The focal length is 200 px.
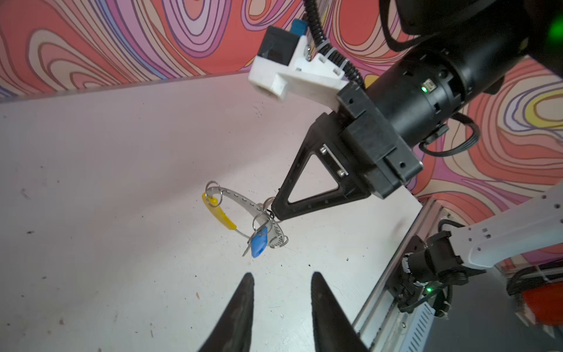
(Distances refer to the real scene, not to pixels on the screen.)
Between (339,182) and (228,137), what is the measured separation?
42.6cm

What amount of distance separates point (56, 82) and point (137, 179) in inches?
11.72

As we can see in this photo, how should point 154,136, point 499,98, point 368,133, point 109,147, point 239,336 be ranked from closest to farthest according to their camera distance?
point 239,336 → point 368,133 → point 109,147 → point 154,136 → point 499,98

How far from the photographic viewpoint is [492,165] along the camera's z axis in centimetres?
55.0

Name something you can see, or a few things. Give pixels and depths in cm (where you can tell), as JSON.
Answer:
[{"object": "keyring", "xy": [240, 197]}, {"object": "blue-tagged key", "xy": [259, 245], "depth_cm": 18.2}]

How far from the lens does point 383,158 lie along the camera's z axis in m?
0.117

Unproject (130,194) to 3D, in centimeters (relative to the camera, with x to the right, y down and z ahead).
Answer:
(-28.8, 3.8, 37.0)

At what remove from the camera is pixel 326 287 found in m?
0.082

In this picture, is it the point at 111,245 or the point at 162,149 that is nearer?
the point at 111,245

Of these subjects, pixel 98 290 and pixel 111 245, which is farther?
pixel 111 245

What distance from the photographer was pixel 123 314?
11.21 inches

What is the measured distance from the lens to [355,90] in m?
0.117

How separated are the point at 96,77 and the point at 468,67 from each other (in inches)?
27.06

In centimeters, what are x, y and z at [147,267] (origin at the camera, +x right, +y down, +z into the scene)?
(-22.3, 14.5, 32.1)

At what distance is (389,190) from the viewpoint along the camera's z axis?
12.0cm

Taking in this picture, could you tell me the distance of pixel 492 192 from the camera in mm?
570

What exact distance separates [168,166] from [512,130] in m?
0.838

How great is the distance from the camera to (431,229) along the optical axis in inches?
23.61
